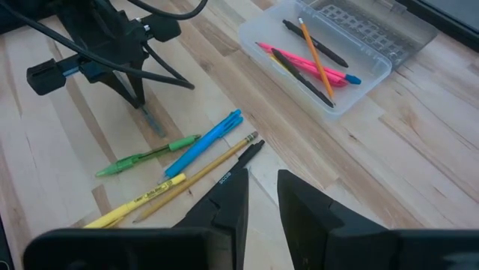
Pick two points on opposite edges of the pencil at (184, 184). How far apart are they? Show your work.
Physical span ≈ 19.0 cm
Endpoints: (133, 222), (257, 133)
Apparent span = √((257 − 133)² + (222 − 133)²) = 153 px
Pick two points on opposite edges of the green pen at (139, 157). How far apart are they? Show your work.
Physical span ≈ 14.2 cm
Endpoints: (95, 175), (199, 135)
Apparent span = √((199 − 95)² + (175 − 135)²) = 111 px
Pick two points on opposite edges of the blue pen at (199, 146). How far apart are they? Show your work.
Physical span ≈ 13.0 cm
Endpoints: (166, 174), (240, 114)
Apparent span = √((240 − 166)² + (174 − 114)²) = 95 px
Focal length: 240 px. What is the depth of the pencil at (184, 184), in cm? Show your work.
Distance from the camera = focal length × physical span ÷ apparent span = 240 × 19.0 ÷ 153 = 29.8 cm
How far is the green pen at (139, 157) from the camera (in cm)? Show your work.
Distance from the camera = focal length × physical span ÷ apparent span = 240 × 14.2 ÷ 111 = 30.7 cm
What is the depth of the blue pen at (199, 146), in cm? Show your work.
Distance from the camera = focal length × physical span ÷ apparent span = 240 × 13.0 ÷ 95 = 32.8 cm
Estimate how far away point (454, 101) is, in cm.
37.0
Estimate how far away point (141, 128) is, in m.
0.347
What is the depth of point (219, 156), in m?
0.328
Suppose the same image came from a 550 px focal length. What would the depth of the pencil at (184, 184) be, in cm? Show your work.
Distance from the camera = focal length × physical span ÷ apparent span = 550 × 19.0 ÷ 153 = 68.3 cm
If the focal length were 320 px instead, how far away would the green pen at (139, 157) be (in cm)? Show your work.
Distance from the camera = focal length × physical span ÷ apparent span = 320 × 14.2 ÷ 111 = 40.9 cm
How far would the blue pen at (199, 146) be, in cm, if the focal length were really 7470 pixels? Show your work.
Distance from the camera = focal length × physical span ÷ apparent span = 7470 × 13.0 ÷ 95 = 1022.2 cm
